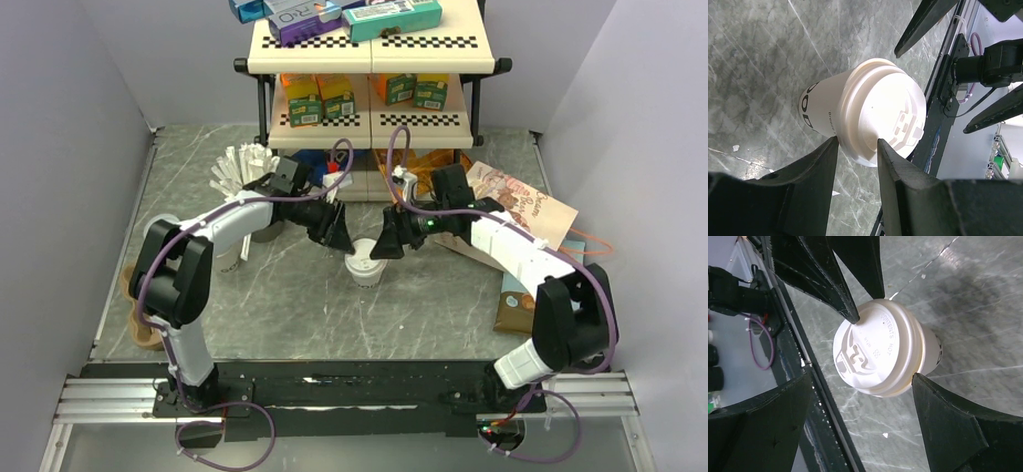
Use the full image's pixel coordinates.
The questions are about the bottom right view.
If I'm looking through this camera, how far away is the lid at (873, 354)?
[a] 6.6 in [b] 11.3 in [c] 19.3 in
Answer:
[a]
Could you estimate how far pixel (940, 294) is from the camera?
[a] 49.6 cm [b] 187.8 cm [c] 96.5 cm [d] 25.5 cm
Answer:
[d]
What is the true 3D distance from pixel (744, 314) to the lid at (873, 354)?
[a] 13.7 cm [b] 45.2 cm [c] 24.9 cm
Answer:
[b]
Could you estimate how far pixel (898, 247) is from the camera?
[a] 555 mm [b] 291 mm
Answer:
[b]
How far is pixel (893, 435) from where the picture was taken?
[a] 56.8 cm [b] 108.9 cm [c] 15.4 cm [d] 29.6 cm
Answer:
[d]
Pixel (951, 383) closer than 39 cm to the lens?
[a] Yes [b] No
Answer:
[a]
